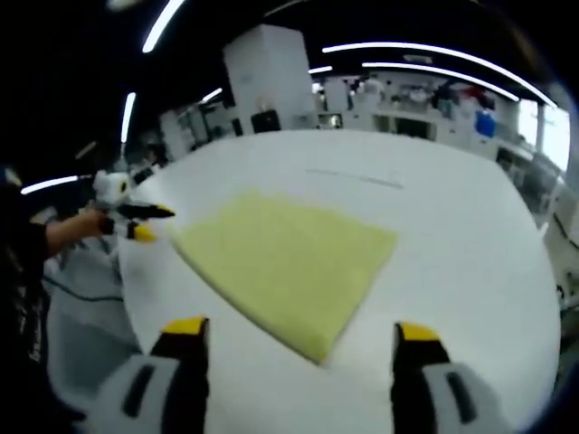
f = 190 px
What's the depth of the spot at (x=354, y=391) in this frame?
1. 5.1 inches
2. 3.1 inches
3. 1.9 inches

1

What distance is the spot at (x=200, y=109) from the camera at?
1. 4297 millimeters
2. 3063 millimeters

1

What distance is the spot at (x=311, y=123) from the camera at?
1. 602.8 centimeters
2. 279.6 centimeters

2

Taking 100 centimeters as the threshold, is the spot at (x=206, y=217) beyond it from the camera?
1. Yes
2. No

2

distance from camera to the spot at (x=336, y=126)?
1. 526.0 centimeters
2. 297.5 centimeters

2

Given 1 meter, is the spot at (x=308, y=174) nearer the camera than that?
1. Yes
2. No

1

